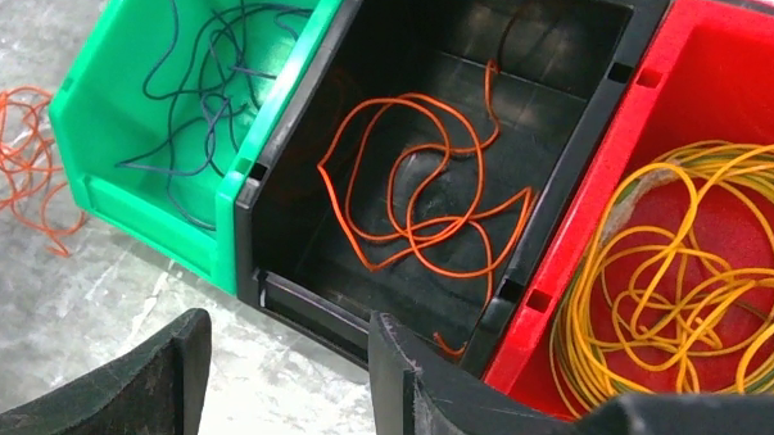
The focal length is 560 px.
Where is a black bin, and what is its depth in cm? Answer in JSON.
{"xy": [446, 10], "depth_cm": 26.3}
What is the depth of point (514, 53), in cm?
26.8
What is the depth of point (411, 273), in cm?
28.5
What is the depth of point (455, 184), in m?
0.288
